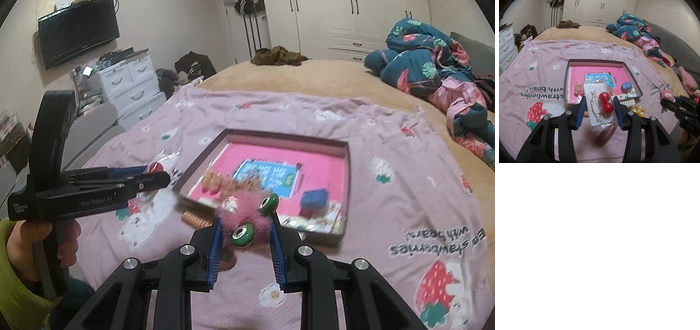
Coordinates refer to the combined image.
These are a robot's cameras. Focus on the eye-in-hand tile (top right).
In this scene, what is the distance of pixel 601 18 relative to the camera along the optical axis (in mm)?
1948

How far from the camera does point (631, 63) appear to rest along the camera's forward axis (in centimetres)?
49.3

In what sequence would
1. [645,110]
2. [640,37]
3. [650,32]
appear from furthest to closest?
[650,32] > [640,37] > [645,110]

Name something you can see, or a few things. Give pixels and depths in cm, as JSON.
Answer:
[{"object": "pink blanket", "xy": [543, 75], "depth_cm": 27.8}, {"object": "blue box", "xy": [627, 86], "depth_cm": 31.3}, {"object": "white comb clip", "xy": [628, 102], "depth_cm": 25.9}, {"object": "brown tray", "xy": [597, 61], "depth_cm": 39.3}, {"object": "maroon clip", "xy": [605, 135], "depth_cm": 17.6}]

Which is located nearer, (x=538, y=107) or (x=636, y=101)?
(x=538, y=107)

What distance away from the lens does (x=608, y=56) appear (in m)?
0.485

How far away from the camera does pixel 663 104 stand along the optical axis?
11.1 cm

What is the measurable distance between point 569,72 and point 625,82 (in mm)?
272

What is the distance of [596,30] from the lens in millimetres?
1115

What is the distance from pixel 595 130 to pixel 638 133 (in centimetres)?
6.7

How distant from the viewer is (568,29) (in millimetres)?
952

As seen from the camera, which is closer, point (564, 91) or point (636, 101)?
point (564, 91)

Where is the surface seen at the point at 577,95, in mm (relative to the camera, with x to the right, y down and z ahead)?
(-82, 56, 271)

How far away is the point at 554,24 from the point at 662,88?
356.0cm

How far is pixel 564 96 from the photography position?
0.220m

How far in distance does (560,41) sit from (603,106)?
24.71 inches

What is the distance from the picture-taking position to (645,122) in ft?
0.197

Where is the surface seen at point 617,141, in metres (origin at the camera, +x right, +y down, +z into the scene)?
(0.055, 0.190, 0.178)
